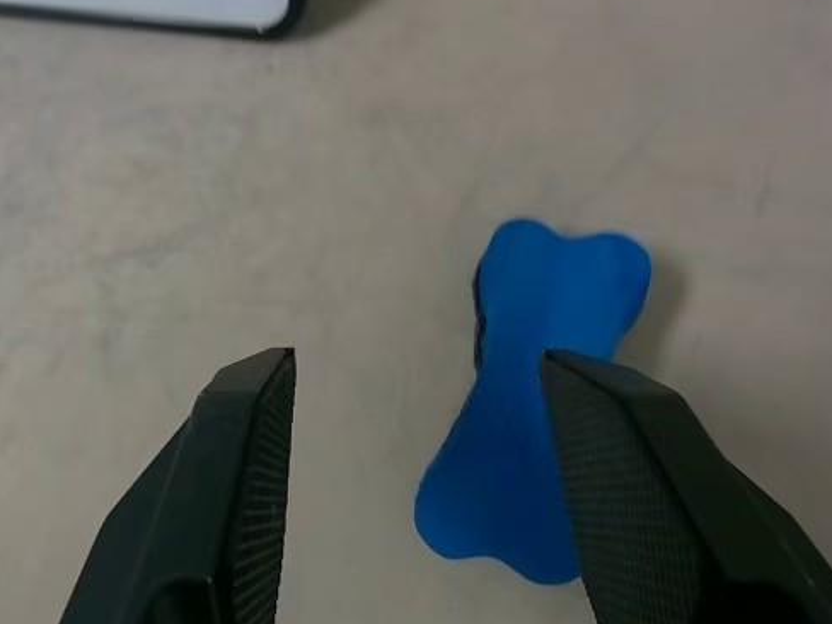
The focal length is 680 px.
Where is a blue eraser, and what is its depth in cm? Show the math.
Location: (553, 290)
Edges: (493, 555), (570, 237)
Size in pixels = √((570 − 493)² + (555 − 237)²) = 327 px
Actual size ≈ 7.0 cm
Depth = focal length × actual size ÷ size in pixels = 680 × 7.0 ÷ 327 = 14.6 cm
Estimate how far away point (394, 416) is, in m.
0.156
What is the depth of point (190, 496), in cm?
6.5
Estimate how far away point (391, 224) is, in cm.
17.2
